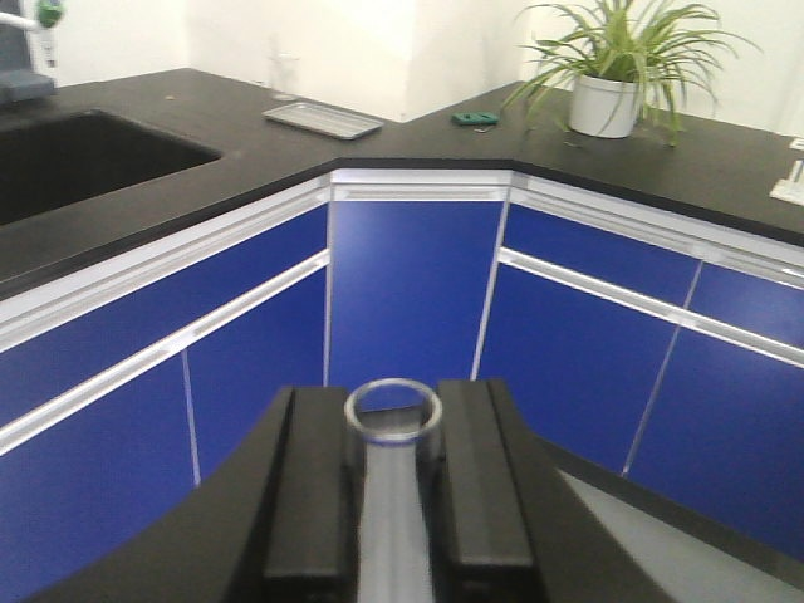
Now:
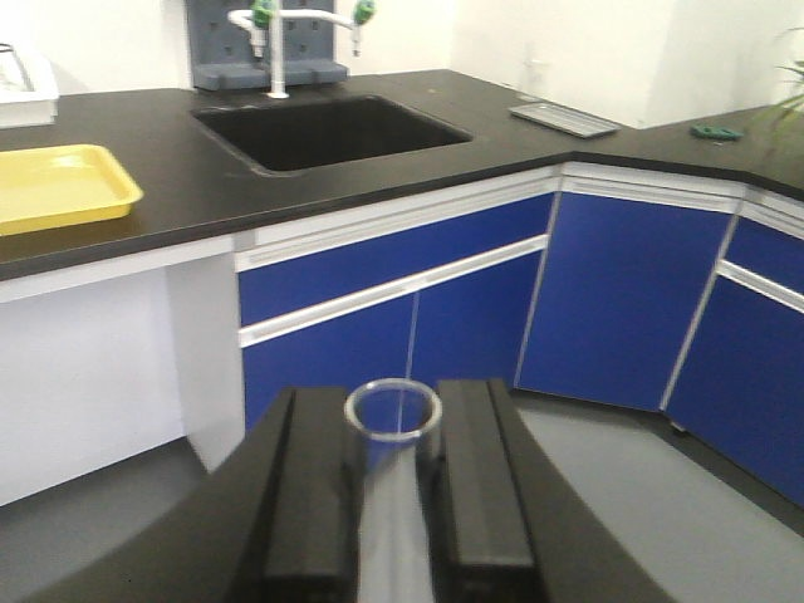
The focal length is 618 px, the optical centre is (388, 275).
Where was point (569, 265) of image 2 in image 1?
[357, 277]
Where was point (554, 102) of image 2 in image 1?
[312, 99]
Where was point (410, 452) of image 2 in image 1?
moved
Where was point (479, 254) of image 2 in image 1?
[254, 288]
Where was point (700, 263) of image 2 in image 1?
[481, 254]
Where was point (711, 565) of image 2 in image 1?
hidden
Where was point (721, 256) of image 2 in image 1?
[499, 244]
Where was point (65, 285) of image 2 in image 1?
out of view
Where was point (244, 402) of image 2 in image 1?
out of view
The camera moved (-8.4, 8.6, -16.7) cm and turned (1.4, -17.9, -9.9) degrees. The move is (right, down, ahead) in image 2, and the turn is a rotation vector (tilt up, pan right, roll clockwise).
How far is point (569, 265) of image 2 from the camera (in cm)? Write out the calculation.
Same point in image 1: (357, 277)
Lens distortion: small
Corrected for the turn = (357, 277) rotated by (-1.4, 17.9, 9.9) degrees = (552, 304)
Disparity in y = 304 - 265 = 39 px
Pixels from centre = 304 - 275 = 29 px
Depth = (focal length * move down - pixels from centre * move ahead) / disparity = (618 * 8.6 - 29 * (-16.7)) / 39 = (5314.8 - (-484.3)) / 39 = 5799.1 / 39 = 148.7 cm
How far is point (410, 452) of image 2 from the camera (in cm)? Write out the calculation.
Same point in image 1: it moved, so can't triangulate
Depth by eye ~ 9.7 cm
